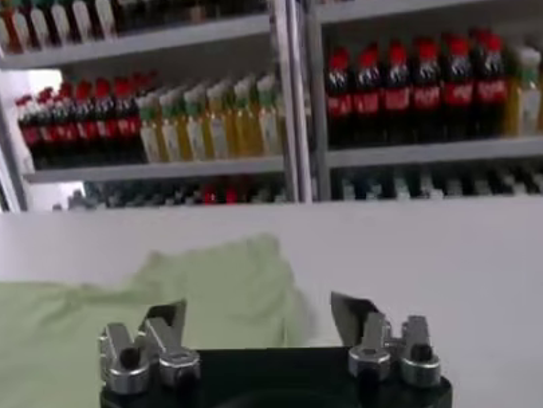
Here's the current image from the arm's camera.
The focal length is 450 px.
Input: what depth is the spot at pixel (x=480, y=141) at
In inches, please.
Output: In this image, the depth of the spot at pixel (x=480, y=141) is roughly 42.8 in.
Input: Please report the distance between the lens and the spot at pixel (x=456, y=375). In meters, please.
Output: The range from the camera to the spot at pixel (x=456, y=375) is 0.333 m.
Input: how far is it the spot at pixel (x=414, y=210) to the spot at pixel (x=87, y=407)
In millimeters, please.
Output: The vector from the spot at pixel (x=414, y=210) to the spot at pixel (x=87, y=407) has a length of 455 mm.
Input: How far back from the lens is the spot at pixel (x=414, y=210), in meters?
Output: Along the camera's viewing axis, the spot at pixel (x=414, y=210) is 0.604 m out.
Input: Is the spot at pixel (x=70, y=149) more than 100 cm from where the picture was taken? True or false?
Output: true
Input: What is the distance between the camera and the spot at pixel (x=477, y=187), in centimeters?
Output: The spot at pixel (x=477, y=187) has a depth from the camera of 121.7 cm.
